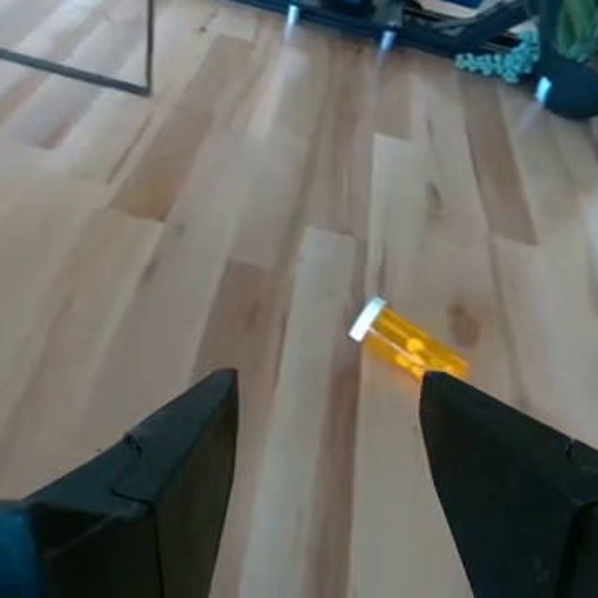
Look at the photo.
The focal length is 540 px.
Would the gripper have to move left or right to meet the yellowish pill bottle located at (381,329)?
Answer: For the yellowish pill bottle located at (381,329), it's right.
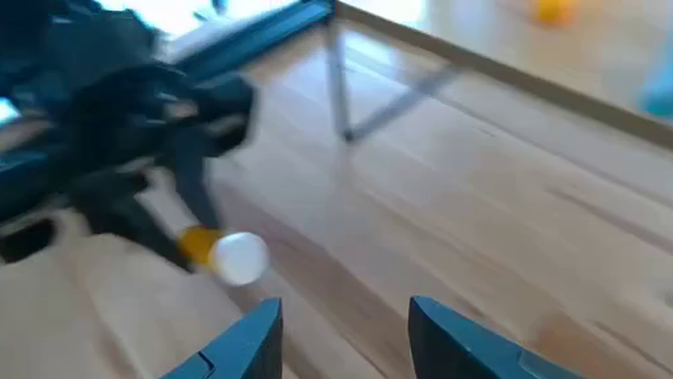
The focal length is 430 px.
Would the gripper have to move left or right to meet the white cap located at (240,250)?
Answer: For the white cap located at (240,250), it's left.
